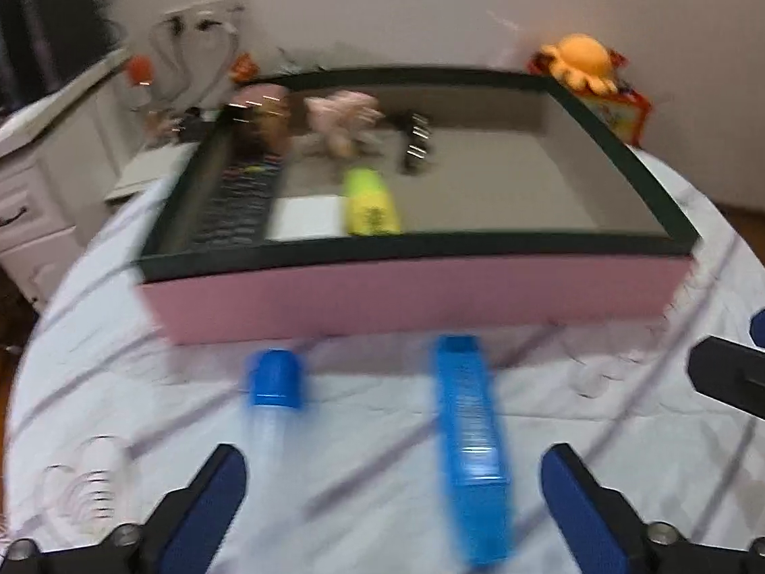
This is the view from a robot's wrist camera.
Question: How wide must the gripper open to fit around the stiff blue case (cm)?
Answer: 2.6 cm

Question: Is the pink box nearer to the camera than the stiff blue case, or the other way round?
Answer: the stiff blue case

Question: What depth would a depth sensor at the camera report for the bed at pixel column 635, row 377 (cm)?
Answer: 18.5 cm

